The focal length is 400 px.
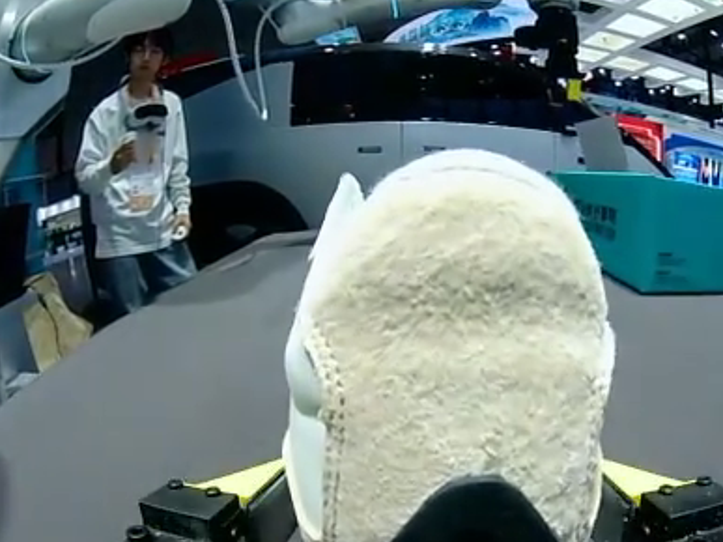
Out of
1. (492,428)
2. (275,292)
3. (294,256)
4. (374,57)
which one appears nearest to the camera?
(492,428)

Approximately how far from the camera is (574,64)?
1.818 ft

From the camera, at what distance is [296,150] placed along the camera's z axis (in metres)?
2.553

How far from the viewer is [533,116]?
2.407 meters

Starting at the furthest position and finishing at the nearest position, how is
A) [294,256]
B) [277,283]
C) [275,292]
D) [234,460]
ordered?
[294,256], [277,283], [275,292], [234,460]

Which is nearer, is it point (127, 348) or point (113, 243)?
point (127, 348)

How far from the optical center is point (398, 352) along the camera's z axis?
57 millimetres

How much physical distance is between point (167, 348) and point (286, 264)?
1.044 feet

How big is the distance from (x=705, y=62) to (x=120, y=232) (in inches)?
296.21

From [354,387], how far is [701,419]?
213mm

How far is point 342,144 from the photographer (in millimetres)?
2520

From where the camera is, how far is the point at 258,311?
39.9cm

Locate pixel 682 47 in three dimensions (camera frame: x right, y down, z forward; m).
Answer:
(4.713, -3.876, 3.988)

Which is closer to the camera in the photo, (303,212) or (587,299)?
(587,299)

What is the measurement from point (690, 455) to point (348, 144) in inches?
101.29

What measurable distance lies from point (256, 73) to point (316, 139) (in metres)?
0.723

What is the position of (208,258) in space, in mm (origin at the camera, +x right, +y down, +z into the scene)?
(-1088, -110, 2665)

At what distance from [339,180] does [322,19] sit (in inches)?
73.56

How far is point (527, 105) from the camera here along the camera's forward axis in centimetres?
240.3

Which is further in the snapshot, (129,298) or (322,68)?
(322,68)

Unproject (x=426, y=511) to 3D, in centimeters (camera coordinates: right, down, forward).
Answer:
(0.8, 3.4, 4.8)

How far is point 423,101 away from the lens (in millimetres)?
2479

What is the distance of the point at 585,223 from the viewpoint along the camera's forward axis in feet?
1.696
